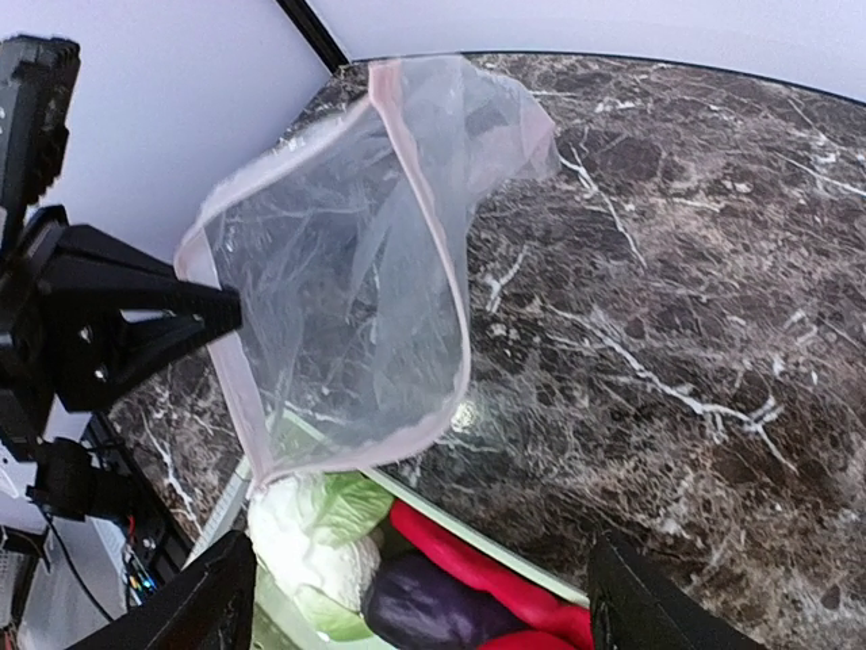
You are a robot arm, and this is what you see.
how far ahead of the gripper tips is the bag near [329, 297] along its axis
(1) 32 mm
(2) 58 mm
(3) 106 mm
3
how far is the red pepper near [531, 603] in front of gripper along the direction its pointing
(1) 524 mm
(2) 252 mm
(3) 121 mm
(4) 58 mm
4
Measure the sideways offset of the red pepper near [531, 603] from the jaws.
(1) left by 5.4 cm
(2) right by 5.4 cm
2
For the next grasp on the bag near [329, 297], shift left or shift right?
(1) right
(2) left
2
